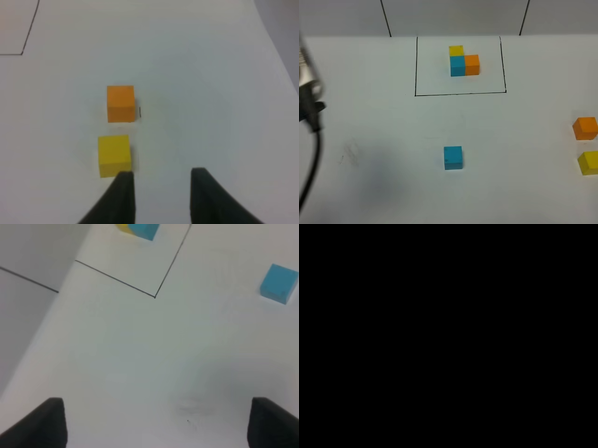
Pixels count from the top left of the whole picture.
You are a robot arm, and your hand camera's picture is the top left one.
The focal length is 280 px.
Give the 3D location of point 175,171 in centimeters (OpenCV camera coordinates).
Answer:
(3.6, 7.7, 37.8)

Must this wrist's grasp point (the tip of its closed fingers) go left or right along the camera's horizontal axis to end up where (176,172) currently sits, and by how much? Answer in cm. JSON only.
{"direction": "right", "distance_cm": 3.3}

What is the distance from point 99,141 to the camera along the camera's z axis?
35.6cm

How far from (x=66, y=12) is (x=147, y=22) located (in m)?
0.165

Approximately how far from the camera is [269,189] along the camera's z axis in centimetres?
37.0

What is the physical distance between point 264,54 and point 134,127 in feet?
1.015

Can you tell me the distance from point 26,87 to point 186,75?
26.4cm

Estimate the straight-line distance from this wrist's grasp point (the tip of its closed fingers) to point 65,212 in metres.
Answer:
0.251

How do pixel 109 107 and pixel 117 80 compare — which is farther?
pixel 117 80

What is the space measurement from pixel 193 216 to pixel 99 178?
26.7 centimetres

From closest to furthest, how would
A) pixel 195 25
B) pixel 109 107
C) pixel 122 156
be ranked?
1. pixel 122 156
2. pixel 109 107
3. pixel 195 25

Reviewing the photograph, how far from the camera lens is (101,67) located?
0.488 metres

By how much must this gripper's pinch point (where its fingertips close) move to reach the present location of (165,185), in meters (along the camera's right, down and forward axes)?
(0.018, 0.061, 0.245)

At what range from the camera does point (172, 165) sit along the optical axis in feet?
1.256

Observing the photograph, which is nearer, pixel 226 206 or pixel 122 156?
pixel 226 206

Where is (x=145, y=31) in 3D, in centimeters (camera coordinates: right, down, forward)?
(-0.7, -16.6, 56.6)

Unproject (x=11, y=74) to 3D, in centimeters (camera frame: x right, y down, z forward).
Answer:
(-22.2, -6.4, 45.9)

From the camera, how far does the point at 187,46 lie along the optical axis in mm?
547

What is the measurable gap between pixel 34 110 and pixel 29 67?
90 millimetres

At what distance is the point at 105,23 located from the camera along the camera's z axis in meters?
0.565

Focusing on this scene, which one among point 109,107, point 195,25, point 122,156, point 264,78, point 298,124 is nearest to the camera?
point 122,156

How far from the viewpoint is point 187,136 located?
41.4 cm

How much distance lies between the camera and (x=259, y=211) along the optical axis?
35.0cm

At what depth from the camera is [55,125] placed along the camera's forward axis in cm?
40.8

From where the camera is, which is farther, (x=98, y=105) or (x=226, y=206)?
(x=98, y=105)

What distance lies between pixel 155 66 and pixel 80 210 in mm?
277

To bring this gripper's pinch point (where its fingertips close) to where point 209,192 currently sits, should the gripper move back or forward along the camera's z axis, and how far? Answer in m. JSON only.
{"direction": "back", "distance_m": 0.026}
